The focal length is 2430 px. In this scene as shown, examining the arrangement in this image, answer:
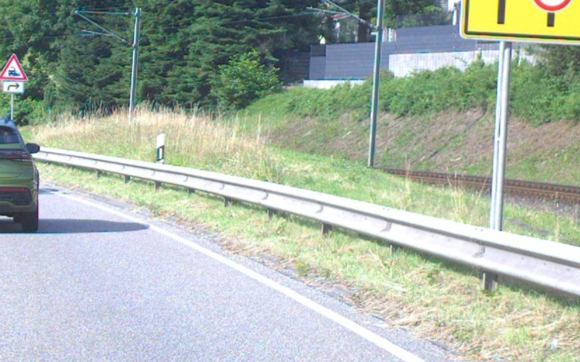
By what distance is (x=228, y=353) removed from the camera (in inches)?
620

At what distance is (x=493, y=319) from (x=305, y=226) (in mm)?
11473

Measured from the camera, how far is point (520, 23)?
20593 mm

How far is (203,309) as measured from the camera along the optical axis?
62.5 ft

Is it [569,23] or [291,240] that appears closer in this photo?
[569,23]

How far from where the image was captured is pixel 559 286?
15809 millimetres

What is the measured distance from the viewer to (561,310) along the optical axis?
16025 millimetres

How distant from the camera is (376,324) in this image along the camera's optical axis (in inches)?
704

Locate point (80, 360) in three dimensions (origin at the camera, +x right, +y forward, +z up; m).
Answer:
(-1.31, 15.11, -1.12)

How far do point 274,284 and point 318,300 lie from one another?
1800 mm

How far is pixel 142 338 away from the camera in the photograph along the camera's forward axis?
1659 centimetres

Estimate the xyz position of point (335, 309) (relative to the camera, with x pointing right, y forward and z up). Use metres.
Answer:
(0.35, 19.20, -1.01)

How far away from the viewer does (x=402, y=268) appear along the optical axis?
2106cm

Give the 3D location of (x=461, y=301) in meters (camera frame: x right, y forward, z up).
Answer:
(1.27, 18.02, -0.88)

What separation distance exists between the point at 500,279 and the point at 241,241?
34.1 feet

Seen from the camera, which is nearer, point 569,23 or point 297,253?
point 569,23

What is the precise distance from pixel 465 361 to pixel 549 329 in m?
0.61

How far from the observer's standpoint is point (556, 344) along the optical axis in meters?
14.7

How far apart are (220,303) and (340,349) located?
3.93 m

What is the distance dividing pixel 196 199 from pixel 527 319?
799 inches
